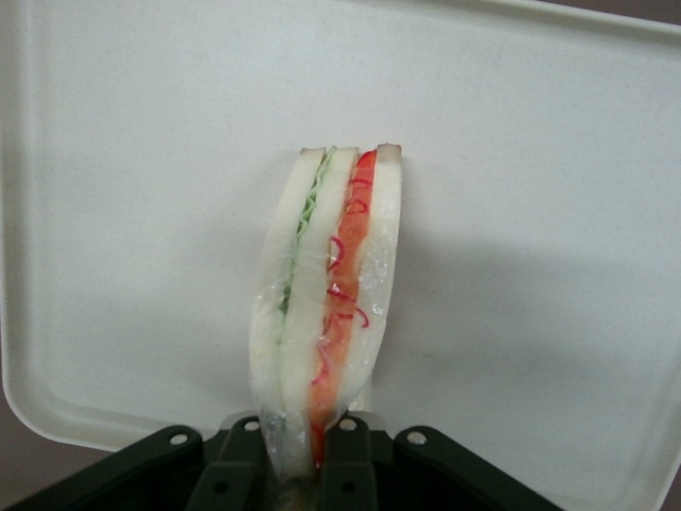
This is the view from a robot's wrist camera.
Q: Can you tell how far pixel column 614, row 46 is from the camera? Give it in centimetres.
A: Maybe 18.5 centimeters.
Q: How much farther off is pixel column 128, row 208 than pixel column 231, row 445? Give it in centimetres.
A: 10.8 centimeters farther.
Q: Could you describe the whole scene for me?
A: A wrapped sandwich with green and orange-red fillings is upright in the middle of the view, with its lower end by the jaws of a gripper. Behind it is a large, pale tray with rounded corners and nothing else on it. A brownish surface shows around the tray's edges.
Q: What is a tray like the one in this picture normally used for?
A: A tray is normally used for holding or carrying things such as food and dishes.
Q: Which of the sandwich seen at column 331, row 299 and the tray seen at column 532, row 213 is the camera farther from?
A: The tray, I'd say.
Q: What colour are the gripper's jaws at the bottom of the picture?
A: The gripper's jaws are black.
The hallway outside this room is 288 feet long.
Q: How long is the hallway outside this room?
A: The hallway outside this room is 288 feet long.
